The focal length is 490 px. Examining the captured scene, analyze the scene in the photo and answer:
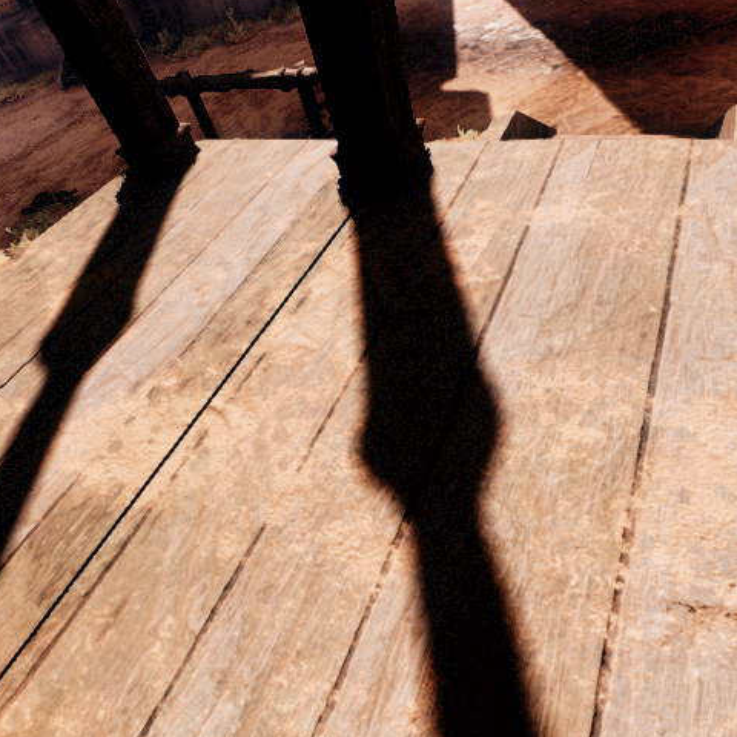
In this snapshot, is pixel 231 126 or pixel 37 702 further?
pixel 231 126

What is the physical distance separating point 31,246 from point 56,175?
433cm

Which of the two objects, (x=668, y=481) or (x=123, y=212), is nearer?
(x=668, y=481)

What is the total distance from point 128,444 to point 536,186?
1931mm

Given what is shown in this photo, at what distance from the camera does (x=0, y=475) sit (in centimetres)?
176

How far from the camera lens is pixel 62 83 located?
8987 millimetres

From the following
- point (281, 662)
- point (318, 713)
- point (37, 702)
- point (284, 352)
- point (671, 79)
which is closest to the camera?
point (318, 713)

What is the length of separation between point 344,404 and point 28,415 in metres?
1.30

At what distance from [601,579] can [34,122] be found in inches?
417

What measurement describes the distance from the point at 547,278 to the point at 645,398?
558 mm

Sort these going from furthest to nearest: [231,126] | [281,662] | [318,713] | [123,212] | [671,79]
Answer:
[231,126] → [671,79] → [123,212] → [281,662] → [318,713]

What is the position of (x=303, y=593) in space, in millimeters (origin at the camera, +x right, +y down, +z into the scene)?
(-163, 551, 1272)

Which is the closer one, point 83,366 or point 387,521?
point 387,521

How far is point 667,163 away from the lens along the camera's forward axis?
2.01 meters

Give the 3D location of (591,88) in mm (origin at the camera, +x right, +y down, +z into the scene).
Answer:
(2137, -2692, 4519)

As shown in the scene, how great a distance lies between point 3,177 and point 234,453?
7.55 metres

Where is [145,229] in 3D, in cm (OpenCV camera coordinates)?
(-125, -78, 266)

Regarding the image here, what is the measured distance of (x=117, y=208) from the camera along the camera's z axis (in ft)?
9.65

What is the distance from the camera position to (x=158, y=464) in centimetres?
162

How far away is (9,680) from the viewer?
1.32 m

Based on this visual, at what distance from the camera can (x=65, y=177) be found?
6.14m

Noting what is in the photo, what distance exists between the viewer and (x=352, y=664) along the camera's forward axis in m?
1.15

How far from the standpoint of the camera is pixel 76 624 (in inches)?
54.0
